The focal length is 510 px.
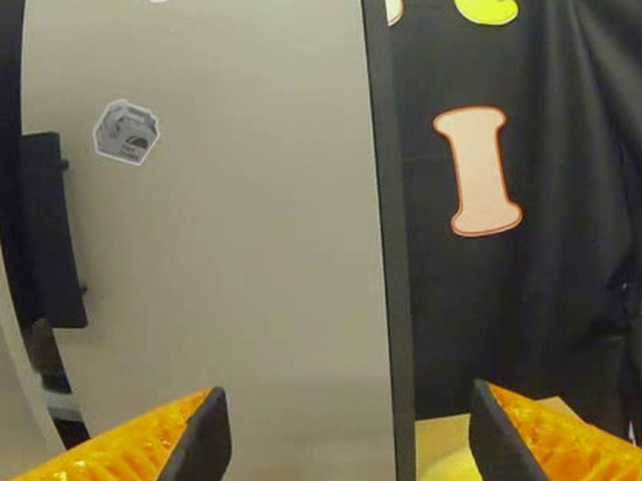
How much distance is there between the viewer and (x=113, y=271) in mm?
317

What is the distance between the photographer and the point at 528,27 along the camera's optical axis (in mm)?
1066

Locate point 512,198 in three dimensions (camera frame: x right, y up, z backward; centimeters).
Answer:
(44.7, 10.4, -107.7)

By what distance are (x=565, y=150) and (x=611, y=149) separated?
0.117 metres

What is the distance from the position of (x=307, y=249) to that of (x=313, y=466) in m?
0.212

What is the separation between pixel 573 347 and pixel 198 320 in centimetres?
103.2

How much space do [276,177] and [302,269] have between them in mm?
74

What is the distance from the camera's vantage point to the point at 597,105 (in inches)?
39.48

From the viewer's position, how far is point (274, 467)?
0.368 metres

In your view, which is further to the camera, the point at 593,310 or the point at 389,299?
the point at 593,310

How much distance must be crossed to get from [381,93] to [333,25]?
6.4cm

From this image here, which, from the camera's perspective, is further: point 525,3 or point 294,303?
point 525,3

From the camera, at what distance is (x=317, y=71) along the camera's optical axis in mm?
311

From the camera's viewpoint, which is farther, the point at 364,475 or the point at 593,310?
the point at 593,310

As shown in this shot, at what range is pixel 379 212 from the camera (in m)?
0.339

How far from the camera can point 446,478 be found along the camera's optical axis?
0.581 meters

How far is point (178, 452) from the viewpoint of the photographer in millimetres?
110

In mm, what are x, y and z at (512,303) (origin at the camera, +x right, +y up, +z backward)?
(457, -182, -1109)

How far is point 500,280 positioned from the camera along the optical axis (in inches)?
42.98

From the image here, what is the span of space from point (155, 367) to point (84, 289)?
82mm

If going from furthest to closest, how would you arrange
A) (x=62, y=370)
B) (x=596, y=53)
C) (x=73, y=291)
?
(x=596, y=53), (x=62, y=370), (x=73, y=291)

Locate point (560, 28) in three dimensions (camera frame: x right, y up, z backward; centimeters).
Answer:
(62.9, 61.6, -105.9)

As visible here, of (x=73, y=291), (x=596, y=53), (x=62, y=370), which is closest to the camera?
(x=73, y=291)
